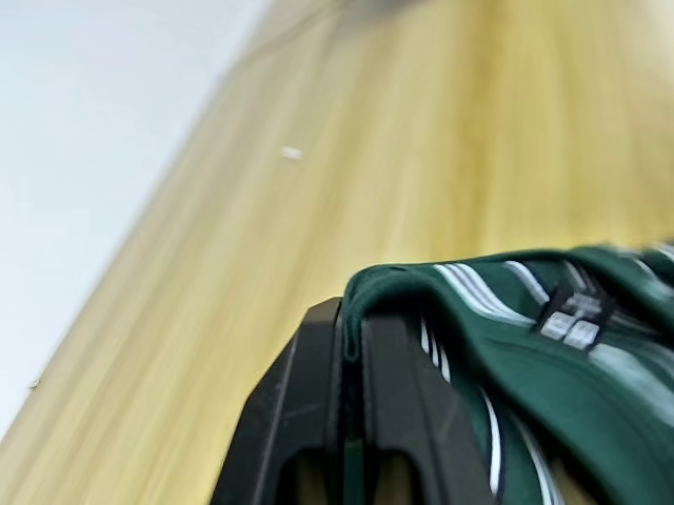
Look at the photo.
(1) In three-dimensional space, how far apart are the surface at (x=27, y=489) and the surface at (x=61, y=369)? Tell me briefly.
Solution: Close to 7.1 inches.
(2) Compute the depth of the surface at (x=98, y=473) in camera coordinates. Tell me briefly.
Solution: Estimated at 14.5 inches.
(3) Compute the depth of the surface at (x=79, y=275) in camera coordinates. Tell me briefly.
Solution: 23.5 inches or so.
(4) What's the camera depth reading for the surface at (x=61, y=369)? Tell me briefly.
Solution: Maybe 21.2 inches.
(5) So is the surface at (x=126, y=486) further from the camera than 8 inches, would you say? Return a boolean.
Solution: True
